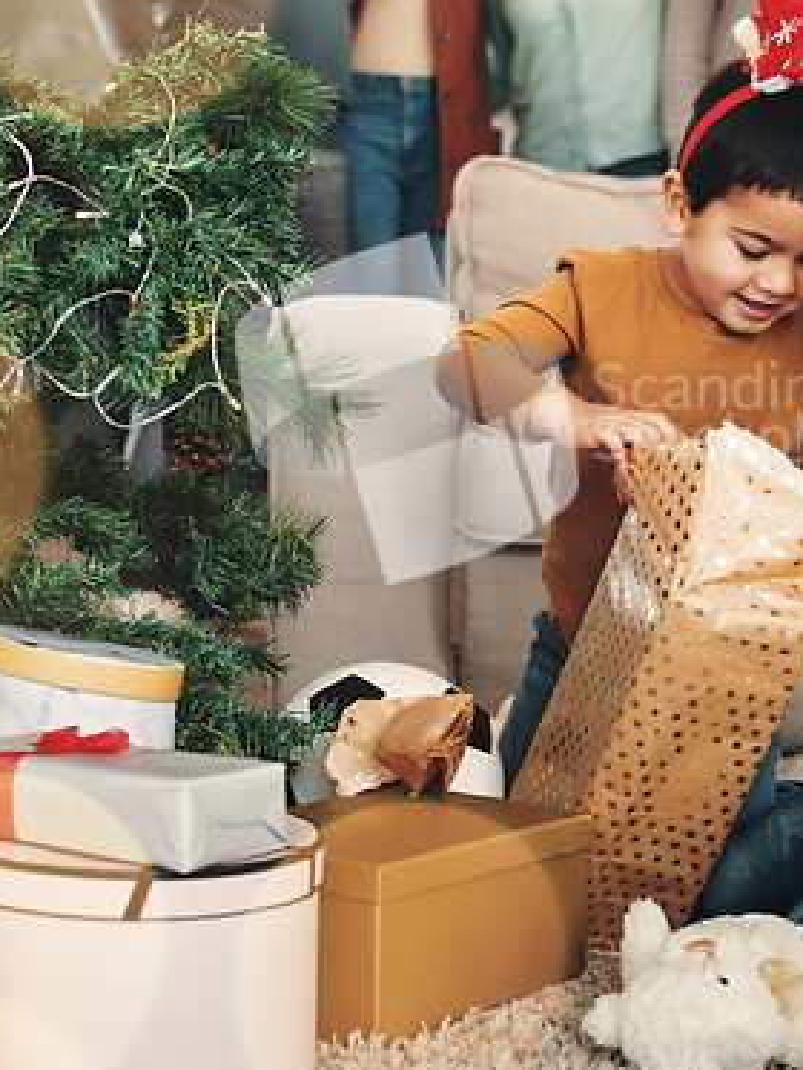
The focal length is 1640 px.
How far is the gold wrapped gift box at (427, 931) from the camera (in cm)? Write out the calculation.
Opposite edges: (320, 910), (588, 910)
True span: about 17.7 cm
Span in the image = 588 - 320 = 268 px
Distance = focal length * true span / span in the image = 1640 * 17.7 / 268 = 108.3 cm
